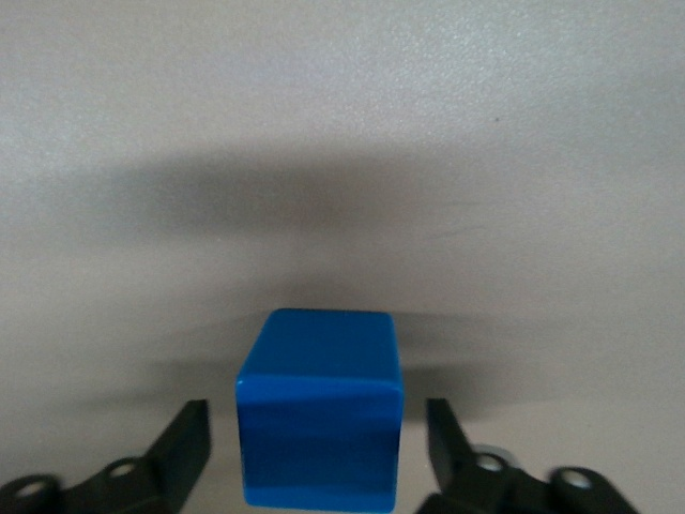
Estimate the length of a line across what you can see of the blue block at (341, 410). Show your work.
Actual size ≈ 5.0 cm
Edges: (238, 405), (401, 414)
Size in pixels = √((401 − 238)² + (414 − 405)²) = 163 px
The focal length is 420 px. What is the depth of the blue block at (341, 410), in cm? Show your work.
Distance from the camera = focal length × actual size ÷ size in pixels = 420 × 5.0 ÷ 163 = 12.9 cm
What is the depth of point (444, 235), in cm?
15.6
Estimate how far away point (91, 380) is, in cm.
18.1
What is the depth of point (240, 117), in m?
0.146
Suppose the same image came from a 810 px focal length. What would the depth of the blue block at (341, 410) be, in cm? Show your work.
Distance from the camera = focal length × actual size ÷ size in pixels = 810 × 5.0 ÷ 163 = 24.8 cm
